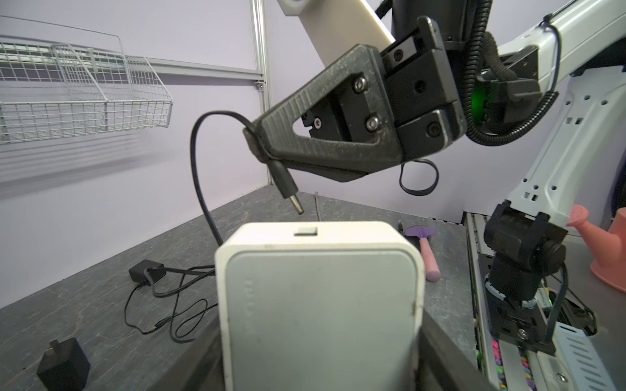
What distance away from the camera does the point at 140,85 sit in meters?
0.506

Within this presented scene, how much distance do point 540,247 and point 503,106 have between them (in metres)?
0.231

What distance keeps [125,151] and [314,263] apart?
653 millimetres

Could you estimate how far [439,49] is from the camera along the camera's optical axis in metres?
0.119

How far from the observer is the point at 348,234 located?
0.260ft

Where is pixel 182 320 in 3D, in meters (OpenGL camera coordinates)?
(-0.212, -0.190, -0.348)

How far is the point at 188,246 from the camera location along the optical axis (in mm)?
530

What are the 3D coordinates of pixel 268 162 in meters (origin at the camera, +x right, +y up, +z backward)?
(-0.022, 0.012, -0.100)

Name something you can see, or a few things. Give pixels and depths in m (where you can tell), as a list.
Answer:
- black cable [194, 158]
- plug [286, 184]: 0.100 m
- small grey rectangle [305, 232]: 0.081 m

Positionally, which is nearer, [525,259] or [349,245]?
[349,245]

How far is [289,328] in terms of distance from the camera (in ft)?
0.234

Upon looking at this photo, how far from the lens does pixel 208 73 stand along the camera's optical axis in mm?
646

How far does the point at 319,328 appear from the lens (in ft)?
0.236

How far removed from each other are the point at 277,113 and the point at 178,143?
2.146ft

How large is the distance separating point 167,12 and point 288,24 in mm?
363

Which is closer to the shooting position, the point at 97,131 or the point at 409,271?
the point at 409,271

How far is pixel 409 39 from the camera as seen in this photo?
124 mm

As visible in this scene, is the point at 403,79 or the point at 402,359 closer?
the point at 402,359
